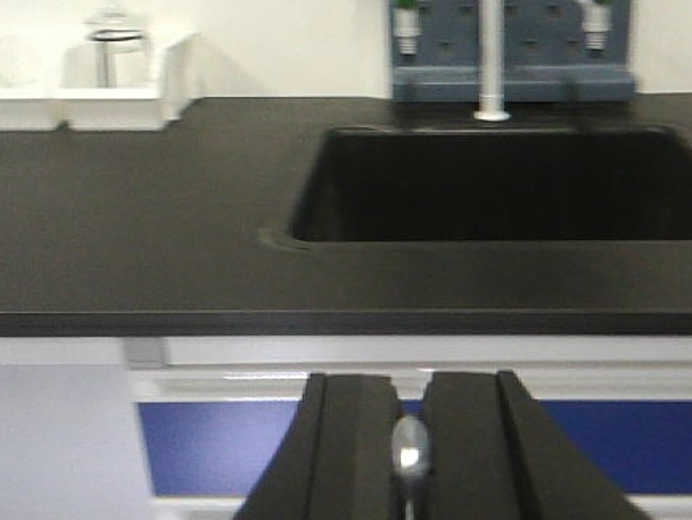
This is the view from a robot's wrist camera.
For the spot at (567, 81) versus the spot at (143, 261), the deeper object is the spot at (567, 81).
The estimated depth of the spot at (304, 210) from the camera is 897 mm.
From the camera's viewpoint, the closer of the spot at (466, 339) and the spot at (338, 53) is the spot at (466, 339).
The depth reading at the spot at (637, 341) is 655 mm.
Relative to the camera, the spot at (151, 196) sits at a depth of 927 mm.
